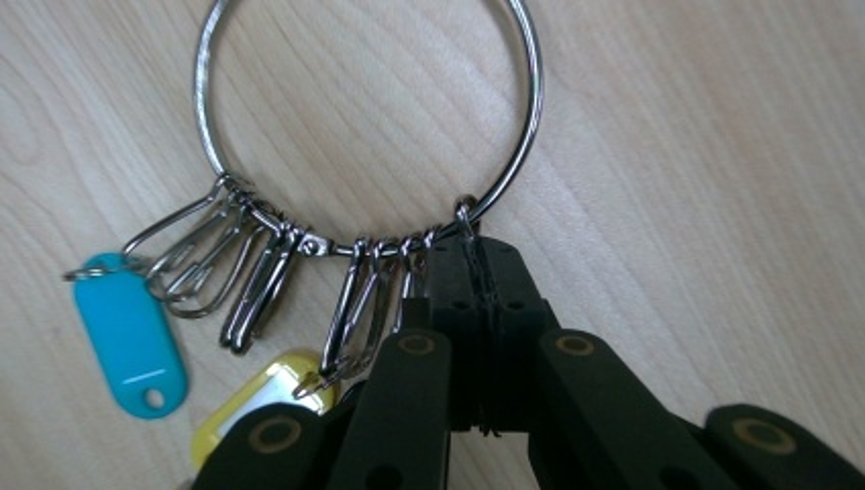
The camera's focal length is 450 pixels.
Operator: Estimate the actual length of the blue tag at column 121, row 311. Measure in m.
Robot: 0.05 m
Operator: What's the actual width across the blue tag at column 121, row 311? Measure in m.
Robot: 0.02 m
